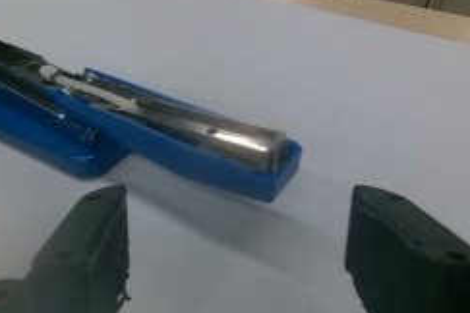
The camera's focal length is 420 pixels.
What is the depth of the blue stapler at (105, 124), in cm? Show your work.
Real size: about 4.5 cm
Endpoints: (87, 175), (122, 81)
Size in pixels = sqrt((122 - 87)^2 + (175 - 81)^2) = 100 px
Distance from the camera = focal length * real size / size in pixels = 420 * 4.5 / 100 = 18.9 cm
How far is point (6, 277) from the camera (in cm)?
15.5
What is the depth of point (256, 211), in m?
0.175
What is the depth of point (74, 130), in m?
0.192
